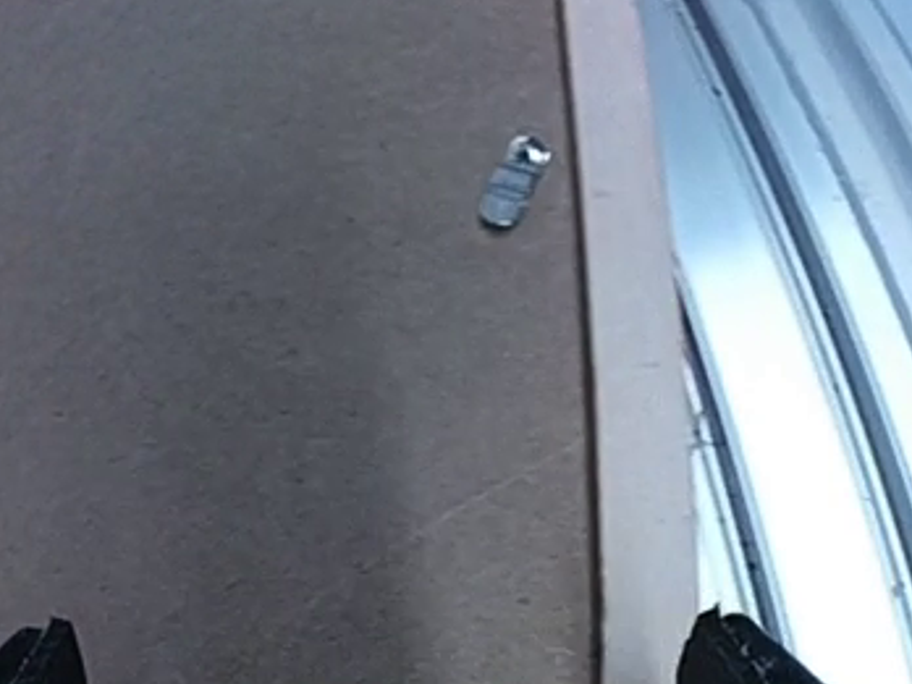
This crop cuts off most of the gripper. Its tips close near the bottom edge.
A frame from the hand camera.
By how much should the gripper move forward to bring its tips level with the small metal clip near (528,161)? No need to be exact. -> about 11cm
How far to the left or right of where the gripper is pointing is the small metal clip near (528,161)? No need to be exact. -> 3cm right
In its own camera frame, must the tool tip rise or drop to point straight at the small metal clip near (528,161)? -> up
